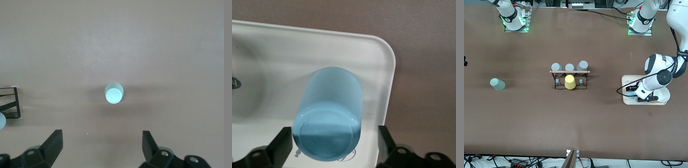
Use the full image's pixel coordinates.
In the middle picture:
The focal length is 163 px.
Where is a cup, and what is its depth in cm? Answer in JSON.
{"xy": [329, 110], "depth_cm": 12.6}
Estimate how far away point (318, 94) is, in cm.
14.5
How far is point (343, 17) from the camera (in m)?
0.19
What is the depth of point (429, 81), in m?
0.21
